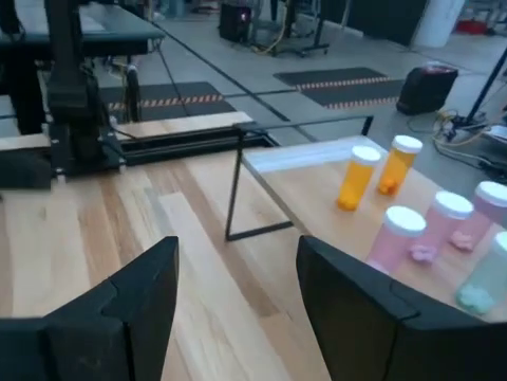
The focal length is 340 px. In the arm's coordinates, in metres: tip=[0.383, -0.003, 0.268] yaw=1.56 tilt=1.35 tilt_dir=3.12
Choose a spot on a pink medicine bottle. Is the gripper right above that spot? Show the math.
Pink medicine bottle: pixel (494, 197)
Where the gripper would land: below the picture
Gap right in the picture ≈ 0.223 m
Gap up in the picture ≈ 0.146 m
Picture right, in the arm's axes = (cos(yaw), sin(yaw)) = (cos(1.56), sin(1.56)) = (0.011, 1.000)
Picture up, in the arm's axes = (-sin(yaw), cos(yaw)) = (-1.000, 0.011)
Move = gap right × picture right + gap up × picture up = 0.223 × (0.011, 1.000) + 0.146 × (-1.000, 0.011) = (-0.144, 0.225) m
New position = tip + move = (0.383, -0.003) + (-0.144, 0.225) = (0.239, 0.222) m
Length of the move = √((-0.144)² + 0.225²) = 0.267 m
Lined up (within 0.02 m)? 0.267 ≥ 0.02, so no
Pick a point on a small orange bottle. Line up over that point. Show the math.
Small orange bottle: pixel (408, 146)
Where the gripper would land: below the picture
Gap right in the picture ≈ 0.190 m
Gap up in the picture ≈ 0.225 m
Picture right, in the arm's axes = (cos(yaw), sin(yaw)) = (cos(1.56), sin(1.56)) = (0.011, 1.000)
Picture up, in the arm's axes = (-sin(yaw), cos(yaw)) = (-1.000, 0.011)
Move = gap right × picture right + gap up × picture up = 0.190 × (0.011, 1.000) + 0.225 × (-1.000, 0.011) = (-0.223, 0.192) m
New position = tip + move = (0.383, -0.003) + (-0.223, 0.192) = (0.160, 0.189) m
Length of the move = √((-0.223)² + 0.192²) = 0.294 m
Already lined up (within 0.02 m)? 0.294 ≥ 0.02, so no
